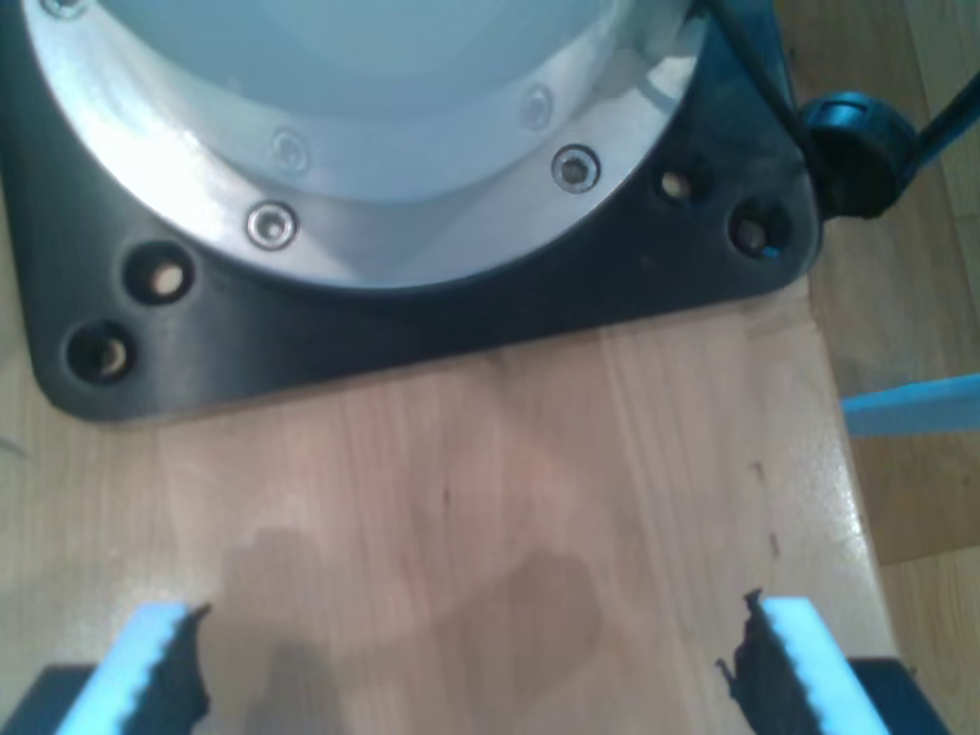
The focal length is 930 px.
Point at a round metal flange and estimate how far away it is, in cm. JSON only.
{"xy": [431, 199], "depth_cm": 13.1}
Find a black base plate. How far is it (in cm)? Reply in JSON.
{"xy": [247, 333], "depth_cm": 16.9}
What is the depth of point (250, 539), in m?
0.170
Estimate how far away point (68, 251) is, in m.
0.167
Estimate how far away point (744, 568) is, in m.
0.175
